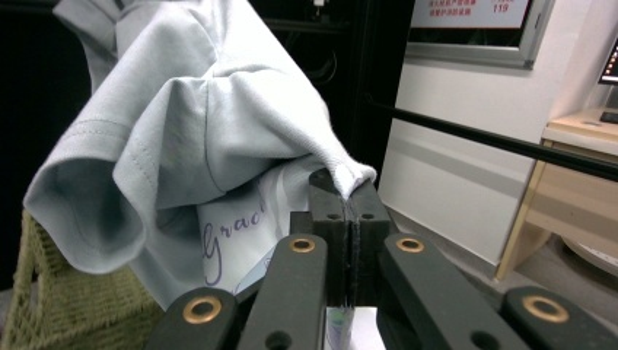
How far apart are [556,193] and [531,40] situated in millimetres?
603

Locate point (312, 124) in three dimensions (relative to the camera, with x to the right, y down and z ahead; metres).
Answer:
(0.002, -0.019, 0.124)

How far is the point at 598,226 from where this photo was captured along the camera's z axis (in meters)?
1.18

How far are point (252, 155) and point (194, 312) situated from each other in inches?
3.55

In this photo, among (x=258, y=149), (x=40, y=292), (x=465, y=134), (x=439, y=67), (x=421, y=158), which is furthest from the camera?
(x=421, y=158)

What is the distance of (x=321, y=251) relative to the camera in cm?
6.9

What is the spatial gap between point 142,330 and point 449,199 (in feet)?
5.02

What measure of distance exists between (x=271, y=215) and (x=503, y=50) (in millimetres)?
1463

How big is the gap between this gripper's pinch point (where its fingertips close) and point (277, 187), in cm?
3.8

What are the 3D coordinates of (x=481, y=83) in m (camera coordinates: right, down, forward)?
(0.739, -0.388, 1.343)

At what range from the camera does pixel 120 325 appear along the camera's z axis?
0.28 m

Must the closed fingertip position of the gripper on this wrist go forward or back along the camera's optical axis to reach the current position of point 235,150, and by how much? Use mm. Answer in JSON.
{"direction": "forward", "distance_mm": 27}

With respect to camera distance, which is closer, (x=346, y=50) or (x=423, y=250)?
(x=423, y=250)

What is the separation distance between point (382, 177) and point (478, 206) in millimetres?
544

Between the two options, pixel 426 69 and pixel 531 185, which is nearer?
pixel 531 185

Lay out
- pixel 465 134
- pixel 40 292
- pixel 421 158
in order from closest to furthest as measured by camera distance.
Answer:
1. pixel 40 292
2. pixel 465 134
3. pixel 421 158

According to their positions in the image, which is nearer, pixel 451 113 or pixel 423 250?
pixel 423 250

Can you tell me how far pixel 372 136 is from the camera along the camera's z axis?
1.54 m

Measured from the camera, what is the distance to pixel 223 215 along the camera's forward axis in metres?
0.17

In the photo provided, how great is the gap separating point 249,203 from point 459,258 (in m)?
1.67

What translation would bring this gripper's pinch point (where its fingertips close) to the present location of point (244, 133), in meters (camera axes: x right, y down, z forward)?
(-0.037, -0.025, 0.026)

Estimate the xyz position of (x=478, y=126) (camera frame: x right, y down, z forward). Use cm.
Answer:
(74.6, -21.3, 138.1)

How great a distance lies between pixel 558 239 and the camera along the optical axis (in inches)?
70.45

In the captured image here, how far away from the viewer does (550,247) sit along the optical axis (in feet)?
5.67

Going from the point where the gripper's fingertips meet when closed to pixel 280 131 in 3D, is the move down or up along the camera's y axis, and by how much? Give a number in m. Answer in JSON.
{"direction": "up", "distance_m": 0.023}

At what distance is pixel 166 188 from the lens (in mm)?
161

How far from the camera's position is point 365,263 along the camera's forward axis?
0.08 meters
